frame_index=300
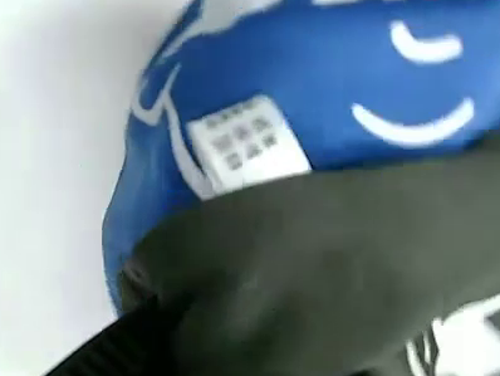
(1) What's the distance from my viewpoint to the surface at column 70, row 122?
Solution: It's about 9.8 inches away.
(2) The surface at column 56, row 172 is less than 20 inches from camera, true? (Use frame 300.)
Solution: yes
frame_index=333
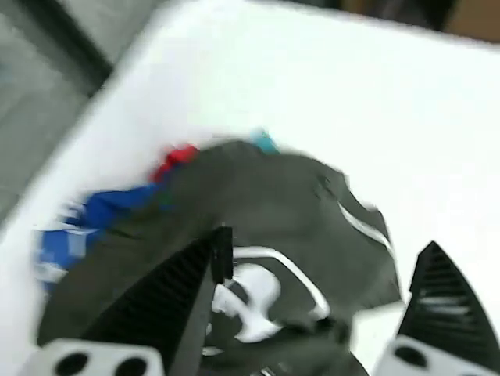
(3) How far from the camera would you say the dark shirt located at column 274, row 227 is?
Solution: The dark shirt located at column 274, row 227 sits about 10.0 inches away.
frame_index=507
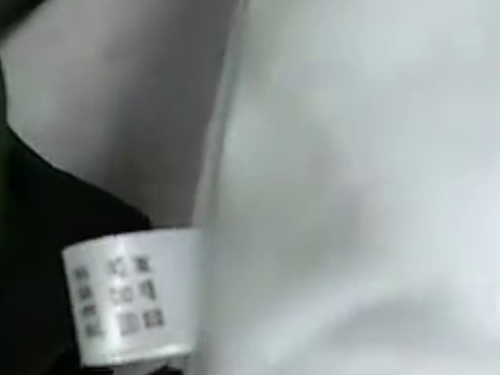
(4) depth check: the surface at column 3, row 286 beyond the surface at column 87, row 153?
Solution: no
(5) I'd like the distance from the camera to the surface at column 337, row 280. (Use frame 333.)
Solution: 9.7 inches or so.
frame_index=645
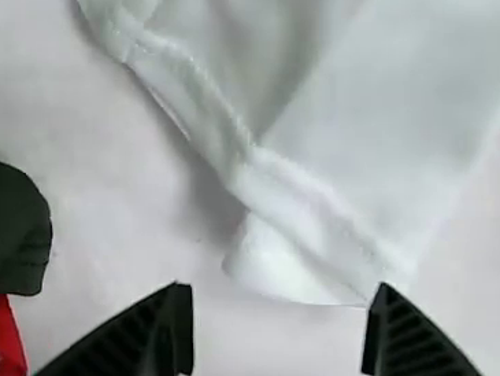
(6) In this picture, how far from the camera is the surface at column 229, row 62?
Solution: The camera is 7.1 inches from the surface at column 229, row 62.
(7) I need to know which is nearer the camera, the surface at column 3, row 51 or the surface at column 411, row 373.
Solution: The surface at column 411, row 373 is in front.
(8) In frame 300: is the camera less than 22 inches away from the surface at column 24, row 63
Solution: yes
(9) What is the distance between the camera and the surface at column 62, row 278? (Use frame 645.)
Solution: I'd say 8.0 inches.
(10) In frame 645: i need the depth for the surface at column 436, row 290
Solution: I'd say 8.5 inches.
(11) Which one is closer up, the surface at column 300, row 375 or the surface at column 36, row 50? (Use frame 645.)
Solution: The surface at column 36, row 50.
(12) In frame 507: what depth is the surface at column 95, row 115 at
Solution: The camera is 7.6 inches from the surface at column 95, row 115.
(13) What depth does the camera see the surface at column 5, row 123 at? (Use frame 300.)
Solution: It's about 9.8 inches away.
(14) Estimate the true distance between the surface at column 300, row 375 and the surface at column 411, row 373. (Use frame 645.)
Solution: roughly 5.3 inches
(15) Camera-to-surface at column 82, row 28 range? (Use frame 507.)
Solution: About 7.5 inches from the camera.
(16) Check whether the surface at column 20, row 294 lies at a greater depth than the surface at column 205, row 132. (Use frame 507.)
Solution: no
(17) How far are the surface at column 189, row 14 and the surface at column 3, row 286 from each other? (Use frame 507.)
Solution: The distance is about 2.7 inches.
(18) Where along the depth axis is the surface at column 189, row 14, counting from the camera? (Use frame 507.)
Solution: Somewhere near 7.5 inches.
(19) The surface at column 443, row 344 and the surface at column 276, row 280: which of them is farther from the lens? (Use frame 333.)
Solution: The surface at column 276, row 280 is deeper.
